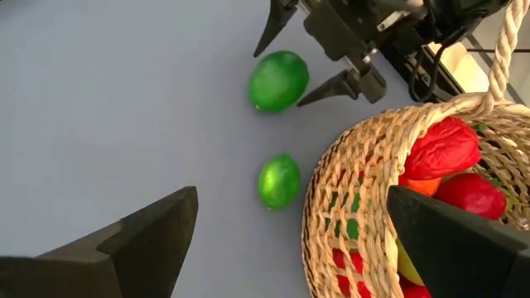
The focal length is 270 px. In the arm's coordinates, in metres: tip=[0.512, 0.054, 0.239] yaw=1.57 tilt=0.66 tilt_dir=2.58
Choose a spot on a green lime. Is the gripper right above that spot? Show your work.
Green lime: at (278, 81)
Spot straight below the gripper: (203, 203)
Error right in the picture ≈ 0.074 m
Error up in the picture ≈ 0.143 m
Picture right, in the arm's axes = (cos(yaw), sin(yaw)) = (cos(1.57), sin(1.57)) = (0.001, 1.000)
Picture up, in the arm's axes = (-sin(yaw), cos(yaw)) = (-1.000, 0.001)
Move = error right · picture right + error up · picture up = 0.074 · (0.001, 1.000) + 0.143 · (-1.000, 0.001) = (-0.143, 0.074) m
New position = tip + move = (0.512, 0.054) + (-0.143, 0.074) = (0.369, 0.128) m
Distance to move = √((-0.143)² + 0.074²) = 0.161 m
Lined up (within 0.02 m)? 0.161 ≥ 0.02, so no
